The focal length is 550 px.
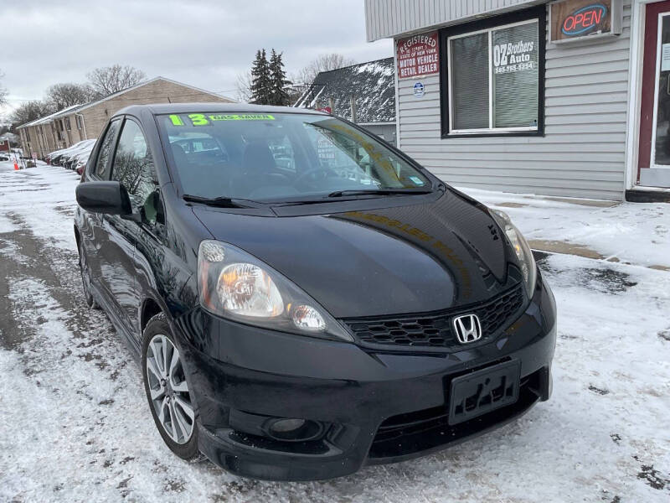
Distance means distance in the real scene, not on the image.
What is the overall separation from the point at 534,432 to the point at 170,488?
5.21ft

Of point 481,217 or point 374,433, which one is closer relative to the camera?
point 374,433

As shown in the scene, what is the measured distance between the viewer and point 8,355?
363 cm

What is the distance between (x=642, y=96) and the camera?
23.6 feet

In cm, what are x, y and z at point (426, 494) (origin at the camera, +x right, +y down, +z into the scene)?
(35, 93, 211)

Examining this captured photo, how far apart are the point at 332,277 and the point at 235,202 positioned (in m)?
0.79

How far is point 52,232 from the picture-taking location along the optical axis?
824cm

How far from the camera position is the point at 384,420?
1890 millimetres

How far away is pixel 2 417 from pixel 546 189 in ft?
25.7

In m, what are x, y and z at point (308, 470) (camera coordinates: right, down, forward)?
(-0.09, 0.75, 1.89)

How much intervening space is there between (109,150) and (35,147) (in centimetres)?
7899

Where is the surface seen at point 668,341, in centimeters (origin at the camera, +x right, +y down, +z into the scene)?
(201, 54, 330)

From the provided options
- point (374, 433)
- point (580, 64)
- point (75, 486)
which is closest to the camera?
point (374, 433)

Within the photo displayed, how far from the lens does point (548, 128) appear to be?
8320 mm

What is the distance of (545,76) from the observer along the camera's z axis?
8219mm

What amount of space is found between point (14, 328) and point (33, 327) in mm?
141

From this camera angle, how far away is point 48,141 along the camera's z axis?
6281 centimetres

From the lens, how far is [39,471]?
2354 millimetres

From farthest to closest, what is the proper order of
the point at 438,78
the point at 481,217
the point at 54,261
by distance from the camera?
the point at 438,78 → the point at 54,261 → the point at 481,217

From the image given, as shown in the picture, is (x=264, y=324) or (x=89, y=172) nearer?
(x=264, y=324)

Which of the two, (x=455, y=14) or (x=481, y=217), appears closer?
(x=481, y=217)

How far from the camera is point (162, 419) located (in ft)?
7.98

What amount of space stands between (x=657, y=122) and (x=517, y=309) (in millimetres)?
6314
